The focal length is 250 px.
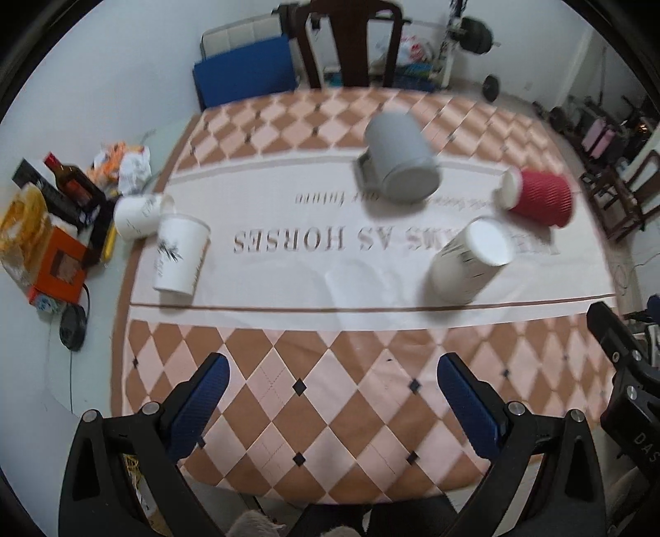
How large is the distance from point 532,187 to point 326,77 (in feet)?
6.778

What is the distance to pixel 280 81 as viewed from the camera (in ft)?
2.827

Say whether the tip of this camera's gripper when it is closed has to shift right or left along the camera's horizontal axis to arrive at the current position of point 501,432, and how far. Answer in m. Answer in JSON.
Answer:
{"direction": "right", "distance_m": 0.055}

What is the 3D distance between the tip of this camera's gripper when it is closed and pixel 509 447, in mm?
99

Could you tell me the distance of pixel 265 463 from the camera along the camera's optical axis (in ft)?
0.723

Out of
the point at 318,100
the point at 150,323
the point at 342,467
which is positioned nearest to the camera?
the point at 342,467

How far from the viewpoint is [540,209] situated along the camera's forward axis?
25.5 cm

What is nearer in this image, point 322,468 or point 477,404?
point 477,404

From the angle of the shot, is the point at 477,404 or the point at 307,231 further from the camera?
the point at 307,231

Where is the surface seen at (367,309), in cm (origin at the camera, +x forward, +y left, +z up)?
(27.6, -3.9, -3.3)

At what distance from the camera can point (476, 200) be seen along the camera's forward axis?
1.043 feet

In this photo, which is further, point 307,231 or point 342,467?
point 307,231

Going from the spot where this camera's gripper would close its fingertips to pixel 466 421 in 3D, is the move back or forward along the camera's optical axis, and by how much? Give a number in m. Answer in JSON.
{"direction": "back", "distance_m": 0.053}

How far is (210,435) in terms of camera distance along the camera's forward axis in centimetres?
23.2

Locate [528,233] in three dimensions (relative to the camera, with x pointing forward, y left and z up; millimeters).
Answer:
(295, -298, 70)

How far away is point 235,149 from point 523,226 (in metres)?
0.494

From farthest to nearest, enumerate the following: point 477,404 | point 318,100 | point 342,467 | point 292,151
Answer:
point 318,100
point 292,151
point 342,467
point 477,404

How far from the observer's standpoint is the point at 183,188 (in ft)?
1.193

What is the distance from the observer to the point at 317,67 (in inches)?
27.47

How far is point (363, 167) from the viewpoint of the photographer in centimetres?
34.3

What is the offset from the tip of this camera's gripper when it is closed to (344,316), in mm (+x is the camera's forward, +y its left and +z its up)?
(144, -14, -5)

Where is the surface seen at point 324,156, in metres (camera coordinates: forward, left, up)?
(0.359, 0.012, 0.190)

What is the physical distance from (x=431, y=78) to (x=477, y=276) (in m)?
1.921

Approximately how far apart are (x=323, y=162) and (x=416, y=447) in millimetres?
396

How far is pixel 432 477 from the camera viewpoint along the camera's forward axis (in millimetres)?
202

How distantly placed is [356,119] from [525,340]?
1.443 feet

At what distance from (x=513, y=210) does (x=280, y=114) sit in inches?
17.37
